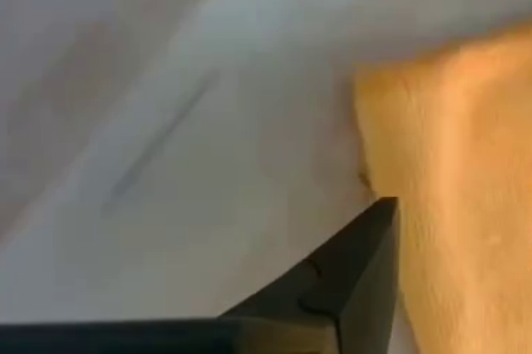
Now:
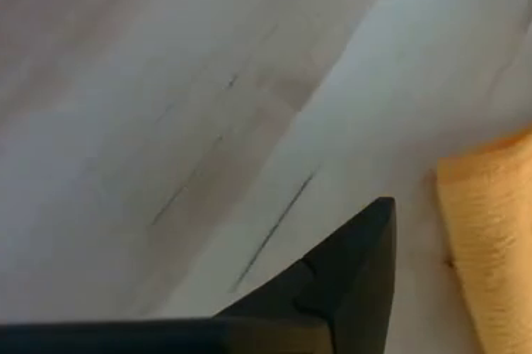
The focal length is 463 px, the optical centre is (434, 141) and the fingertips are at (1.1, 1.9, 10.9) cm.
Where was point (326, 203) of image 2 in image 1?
[227, 107]
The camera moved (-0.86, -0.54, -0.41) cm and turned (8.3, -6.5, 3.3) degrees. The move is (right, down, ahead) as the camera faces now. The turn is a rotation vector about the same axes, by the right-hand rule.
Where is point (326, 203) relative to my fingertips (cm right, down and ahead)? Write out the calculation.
In image 1: (227, 107)
Lens distortion: small
Corrected for the turn = (227, 107) rotated by (-8.3, 6.5, -3.3) degrees = (287, 184)
Parallax in x = 287 - 326 = -39 px
Pixels from centre = 287 - 434 = -147 px
Depth = (focal length × move right - pixels from centre × move ahead) / parallax = (463 × (-0.86) - (-147) × (-0.41)) / (-39) = (-398.18 - 60.27) / (-39) = -458.45 / (-39) = 11.8 cm
Right of the camera = (x - centre x) × depth / focal length = (326 - 434) × 11.8 / 463 = -2.8 cm
Down from the camera = (y - centre y) × depth / focal length = (203 - 141) × 11.8 / 463 = 1.6 cm
Offset = (right, down, depth) - fingertips = (-2.8, 1.6, 11.8) - (1.1, 1.9, 10.9) = (-3.9, -0.3, 0.9) cm
Between the fingers? maybe
